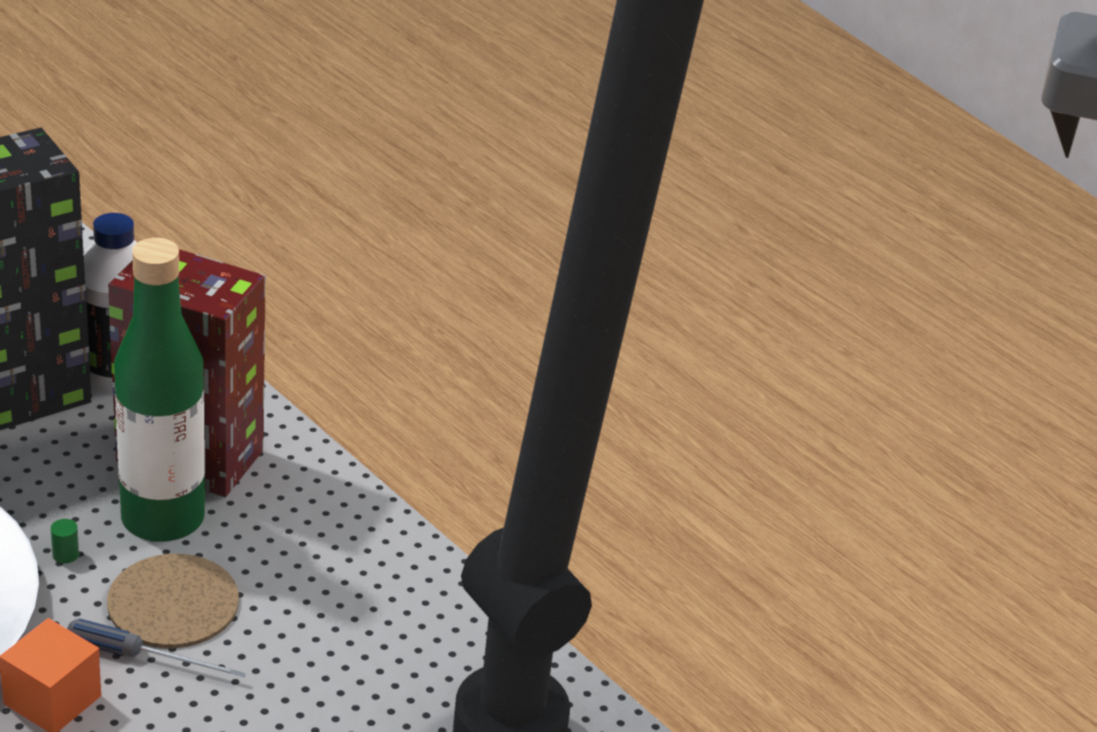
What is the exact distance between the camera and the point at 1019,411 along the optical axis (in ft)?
10.358

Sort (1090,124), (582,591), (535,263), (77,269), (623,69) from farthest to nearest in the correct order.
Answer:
1. (1090,124)
2. (535,263)
3. (77,269)
4. (582,591)
5. (623,69)

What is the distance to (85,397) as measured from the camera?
1596 millimetres

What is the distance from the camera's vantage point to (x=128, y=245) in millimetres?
1557

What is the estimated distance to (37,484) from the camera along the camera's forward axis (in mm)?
1523

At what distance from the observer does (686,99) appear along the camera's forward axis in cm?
381.7

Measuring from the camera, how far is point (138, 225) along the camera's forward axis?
3.335m

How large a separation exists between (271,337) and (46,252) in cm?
163.7

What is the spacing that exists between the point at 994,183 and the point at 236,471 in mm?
2409

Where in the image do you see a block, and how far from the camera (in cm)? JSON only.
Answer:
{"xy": [50, 675], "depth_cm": 131.7}

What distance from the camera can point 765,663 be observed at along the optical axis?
268.2 cm

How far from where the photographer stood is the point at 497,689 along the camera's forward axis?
131.8 cm

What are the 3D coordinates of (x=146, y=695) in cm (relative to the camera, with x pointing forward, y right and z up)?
(137.0, -26.4, -21.6)

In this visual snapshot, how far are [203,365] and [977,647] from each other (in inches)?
61.25

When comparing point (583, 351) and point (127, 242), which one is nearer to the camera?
point (583, 351)

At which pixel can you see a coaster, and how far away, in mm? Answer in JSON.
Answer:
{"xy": [173, 600], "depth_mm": 1436}

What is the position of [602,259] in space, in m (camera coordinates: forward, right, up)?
(1.132, 0.030, 0.058)

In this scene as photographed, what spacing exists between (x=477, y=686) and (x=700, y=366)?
185.1 centimetres

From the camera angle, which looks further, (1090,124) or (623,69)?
(1090,124)
